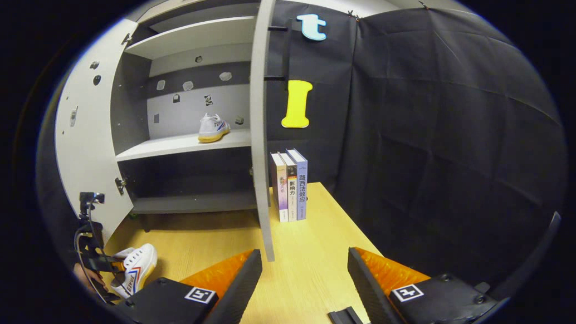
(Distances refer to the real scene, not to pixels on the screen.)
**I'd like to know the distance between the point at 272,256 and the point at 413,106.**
86.7 centimetres

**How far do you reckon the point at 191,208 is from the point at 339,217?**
53.6 centimetres

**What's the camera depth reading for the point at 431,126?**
56.8 centimetres

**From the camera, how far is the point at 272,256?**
29.2 centimetres

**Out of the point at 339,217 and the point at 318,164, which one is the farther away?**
the point at 318,164

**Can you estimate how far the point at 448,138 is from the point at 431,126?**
10.4 centimetres

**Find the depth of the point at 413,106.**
64.0 centimetres

